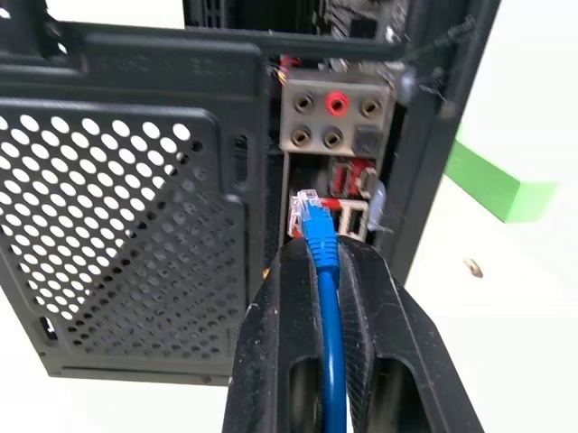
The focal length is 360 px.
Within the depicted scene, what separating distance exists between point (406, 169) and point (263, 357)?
0.10m

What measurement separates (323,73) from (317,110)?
1.2 cm

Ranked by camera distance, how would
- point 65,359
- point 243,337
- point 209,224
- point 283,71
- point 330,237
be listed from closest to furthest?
point 243,337 → point 330,237 → point 283,71 → point 209,224 → point 65,359

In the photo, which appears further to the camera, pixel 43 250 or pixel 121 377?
pixel 121 377

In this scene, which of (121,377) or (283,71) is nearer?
(283,71)

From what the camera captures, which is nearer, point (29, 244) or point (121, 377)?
point (29, 244)

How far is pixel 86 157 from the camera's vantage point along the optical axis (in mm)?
126

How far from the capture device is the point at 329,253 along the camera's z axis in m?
0.08

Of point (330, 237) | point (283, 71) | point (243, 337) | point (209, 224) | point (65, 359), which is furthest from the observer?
point (65, 359)

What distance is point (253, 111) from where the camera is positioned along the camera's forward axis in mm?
119

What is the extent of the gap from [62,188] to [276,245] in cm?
8.6

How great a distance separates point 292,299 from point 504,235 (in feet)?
1.26

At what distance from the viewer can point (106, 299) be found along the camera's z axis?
0.17 m

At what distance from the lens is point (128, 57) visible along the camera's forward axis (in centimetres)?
10.9

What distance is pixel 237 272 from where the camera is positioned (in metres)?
0.16

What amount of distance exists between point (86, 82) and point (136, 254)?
7.2 centimetres

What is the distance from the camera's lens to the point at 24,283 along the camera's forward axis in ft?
0.54

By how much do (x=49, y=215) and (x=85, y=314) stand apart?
62 mm

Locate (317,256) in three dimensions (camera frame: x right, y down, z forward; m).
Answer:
(0.008, 0.009, 0.084)

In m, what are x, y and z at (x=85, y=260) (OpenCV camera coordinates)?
(-0.087, 0.019, 0.155)

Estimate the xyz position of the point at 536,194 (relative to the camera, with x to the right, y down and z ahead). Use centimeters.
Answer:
(25.8, -2.3, 36.1)

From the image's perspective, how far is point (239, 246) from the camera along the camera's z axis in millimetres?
151

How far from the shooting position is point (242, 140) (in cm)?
12.8
